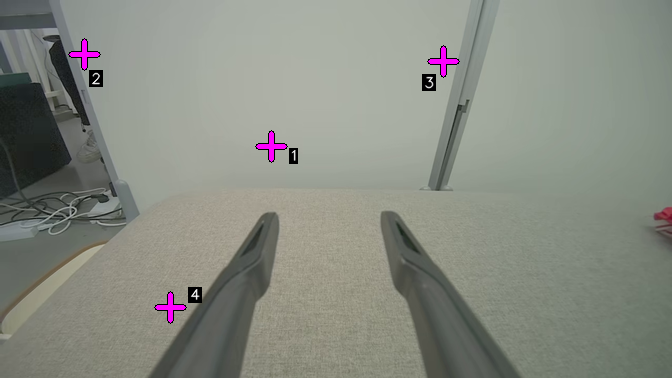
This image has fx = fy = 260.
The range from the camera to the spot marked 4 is 25.4 centimetres.
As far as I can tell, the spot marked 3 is 65.4 centimetres from the camera.
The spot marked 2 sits 58.9 centimetres from the camera.
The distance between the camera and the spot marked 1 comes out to 74.0 centimetres.
